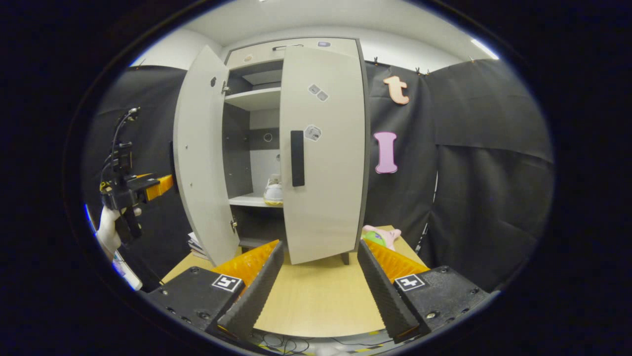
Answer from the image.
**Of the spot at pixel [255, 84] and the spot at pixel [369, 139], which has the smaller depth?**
spot at pixel [369, 139]

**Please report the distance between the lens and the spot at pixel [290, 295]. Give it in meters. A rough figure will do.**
0.41

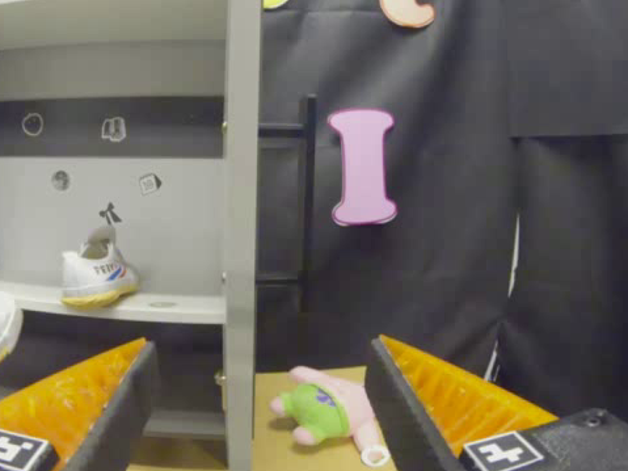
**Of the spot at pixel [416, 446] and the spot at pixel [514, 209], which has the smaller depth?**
spot at pixel [416, 446]

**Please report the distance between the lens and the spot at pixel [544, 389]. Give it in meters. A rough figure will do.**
0.99

